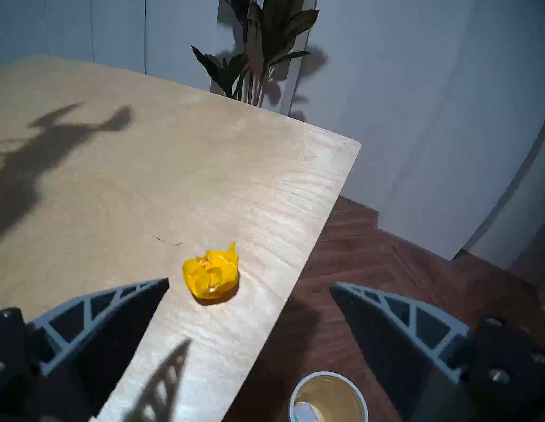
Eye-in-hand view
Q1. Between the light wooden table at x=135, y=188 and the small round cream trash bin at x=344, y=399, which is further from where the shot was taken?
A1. small round cream trash bin

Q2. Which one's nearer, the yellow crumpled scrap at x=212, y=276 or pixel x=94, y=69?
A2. yellow crumpled scrap at x=212, y=276

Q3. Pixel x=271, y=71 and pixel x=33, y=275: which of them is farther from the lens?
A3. pixel x=271, y=71

